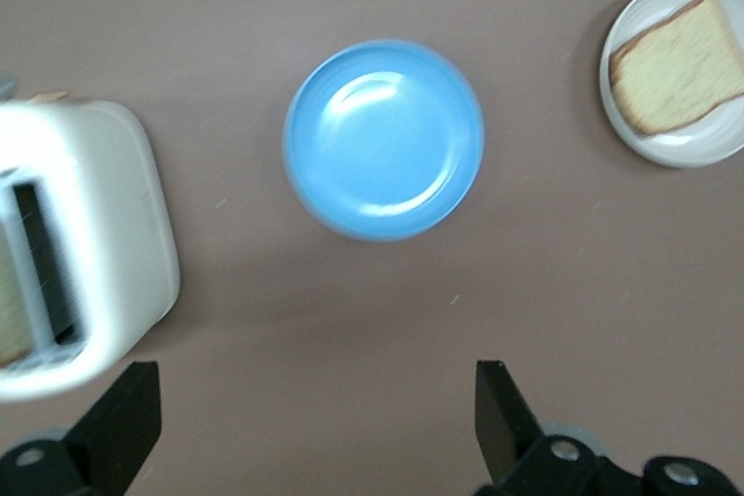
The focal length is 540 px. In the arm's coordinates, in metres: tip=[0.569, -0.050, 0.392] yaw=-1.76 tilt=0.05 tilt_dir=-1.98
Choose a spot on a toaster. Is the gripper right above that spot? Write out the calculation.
Toaster: at (61, 173)
Where the gripper would land: (326, 193)
Error right in the image ≈ -0.193 m
Error up in the image ≈ 0.040 m
Image right, in the arm's axes = (cos(yaw), sin(yaw)) = (cos(-1.76), sin(-1.76)) = (-0.188, -0.982)
Image up, in the arm's axes = (-sin(yaw), cos(yaw)) = (0.982, -0.188)
Move = error right × image right + error up × image up = -0.193 × (-0.188, -0.982) + 0.040 × (0.982, -0.188) = (0.076, 0.182) m
New position = tip + move = (0.569, -0.050) + (0.076, 0.182) = (0.645, 0.132) m
Length of the move = √(0.076² + 0.182²) = 0.197 m
Lined up (within 0.02 m)? 0.197 ≥ 0.02, so no
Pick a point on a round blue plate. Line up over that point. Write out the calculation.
Round blue plate: at (384, 132)
Where the gripper would land: (326, 193)
Error right in the image ≈ 0.062 m
Error up in the image ≈ 0.061 m
Image right, in the arm's axes = (cos(yaw), sin(yaw)) = (cos(-1.76), sin(-1.76)) = (-0.188, -0.982)
Image up, in the arm's axes = (-sin(yaw), cos(yaw)) = (0.982, -0.188)
Move = error right × image right + error up × image up = 0.062 × (-0.188, -0.982) + 0.061 × (0.982, -0.188) = (0.048, -0.072) m
New position = tip + move = (0.569, -0.050) + (0.048, -0.072) = (0.617, -0.122) m
Length of the move = √(0.048² + (-0.072)²) = 0.087 m
Already lined up (within 0.02 m)? 0.087 ≥ 0.02, so no
